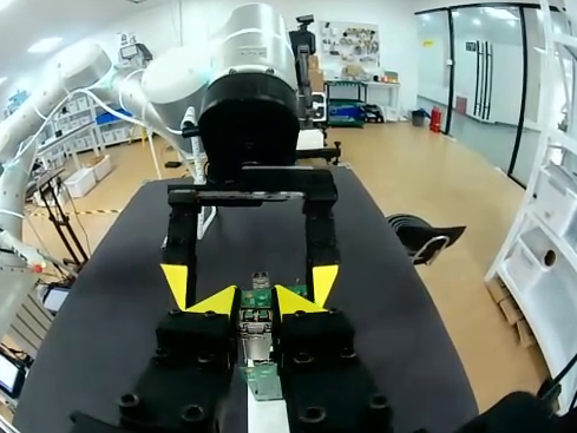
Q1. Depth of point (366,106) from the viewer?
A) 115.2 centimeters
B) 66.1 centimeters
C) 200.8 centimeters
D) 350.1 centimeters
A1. D

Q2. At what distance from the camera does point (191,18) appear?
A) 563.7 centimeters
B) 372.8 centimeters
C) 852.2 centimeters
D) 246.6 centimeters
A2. D

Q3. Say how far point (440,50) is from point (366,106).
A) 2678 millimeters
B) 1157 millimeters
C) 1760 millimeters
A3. C

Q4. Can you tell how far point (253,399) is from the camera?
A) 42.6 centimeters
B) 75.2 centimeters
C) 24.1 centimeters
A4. C

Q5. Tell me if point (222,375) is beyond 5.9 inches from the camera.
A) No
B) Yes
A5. A

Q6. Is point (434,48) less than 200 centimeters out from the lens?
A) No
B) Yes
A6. A

